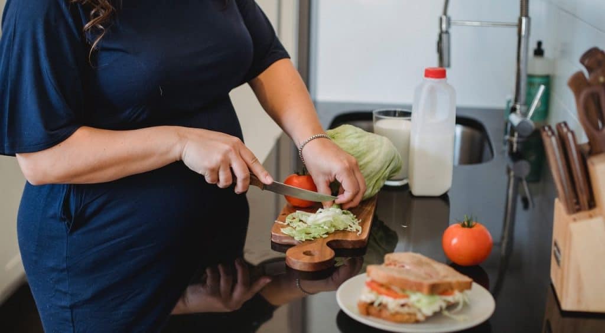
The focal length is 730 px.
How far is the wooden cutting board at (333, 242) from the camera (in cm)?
126.8
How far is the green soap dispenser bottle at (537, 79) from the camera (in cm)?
223.6
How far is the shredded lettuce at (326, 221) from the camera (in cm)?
130.0
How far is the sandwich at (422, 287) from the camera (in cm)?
92.1
